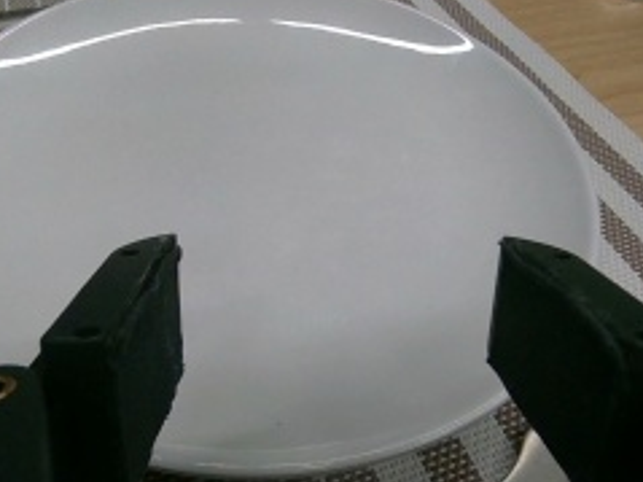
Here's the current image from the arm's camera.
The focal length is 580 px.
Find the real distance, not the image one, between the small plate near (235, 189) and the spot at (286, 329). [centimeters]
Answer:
5.2 cm.
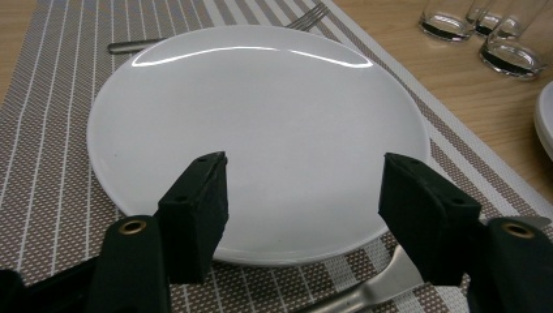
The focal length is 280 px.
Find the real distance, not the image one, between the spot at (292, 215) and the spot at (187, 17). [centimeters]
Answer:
23.3 cm.
